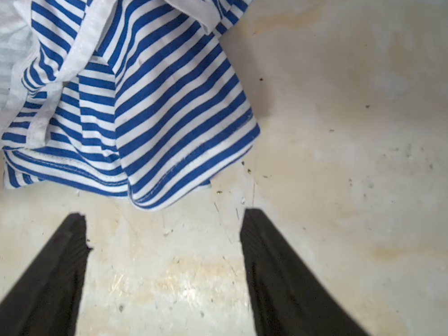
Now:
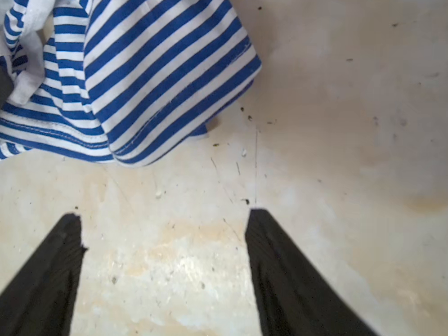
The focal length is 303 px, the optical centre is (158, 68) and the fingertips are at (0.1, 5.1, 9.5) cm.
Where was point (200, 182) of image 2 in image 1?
[204, 224]
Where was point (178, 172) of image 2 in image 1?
[185, 214]
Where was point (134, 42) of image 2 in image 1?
[160, 110]
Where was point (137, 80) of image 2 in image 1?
[160, 140]
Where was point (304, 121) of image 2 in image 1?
[294, 177]
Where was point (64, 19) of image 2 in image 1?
[91, 73]
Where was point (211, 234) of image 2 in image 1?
[211, 269]
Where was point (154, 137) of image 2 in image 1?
[169, 187]
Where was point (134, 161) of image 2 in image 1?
[150, 207]
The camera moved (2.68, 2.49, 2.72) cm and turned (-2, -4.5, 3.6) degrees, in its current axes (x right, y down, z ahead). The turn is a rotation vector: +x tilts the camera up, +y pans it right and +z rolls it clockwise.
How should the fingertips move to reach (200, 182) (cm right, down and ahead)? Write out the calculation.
In image 1: (204, 224)
Lens distortion: small
Corrected for the turn = (204, 224) rotated by (2, 4.5, -3.6) degrees = (237, 209)
Disparity in x = 237 − 200 = 37 px
Pixels from centre = 237 − 158 = 79 px
Depth = (focal length × move right − pixels from centre × move ahead) ÷ disparity = (303 × 2.68 − 79 × 2.72) ÷ 37 = (812.04 − 214.88) ÷ 37 = 597.16 ÷ 37 = 16.1 cm
Right of the camera ≈ 2.2 cm
Down from the camera ≈ 5.7 cm
Offset = (right, down, depth) − fingertips = (2.2, 5.7, 16.1) − (0.1, 5.1, 9.5) = (2.1, 0.6, 6.6) cm
Is that point where the fingertips would close? no
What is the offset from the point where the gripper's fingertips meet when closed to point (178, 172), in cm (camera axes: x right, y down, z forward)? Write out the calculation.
In image 1: (185, 214)
Lens distortion: small
Corrected for the turn = (185, 214) rotated by (2, 4.5, -3.6) degrees = (217, 200)
Disparity in x = 217 − 178 = 39 px
Pixels from centre = 217 − 158 = 59 px
Depth = (focal length × move right − pixels from centre × move ahead) ÷ disparity = (303 × 2.68 − 59 × 2.72) ÷ 39 = (812.04 − 160.48) ÷ 39 = 651.56 ÷ 39 = 16.7 cm
Right of the camera ≈ 1.1 cm
Down from the camera ≈ 5.4 cm
Offset = (right, down, depth) − fingertips = (1.1, 5.4, 16.7) − (0.1, 5.1, 9.5) = (1.0, 0.3, 7.2) cm
Is that point where the fingertips would close? no
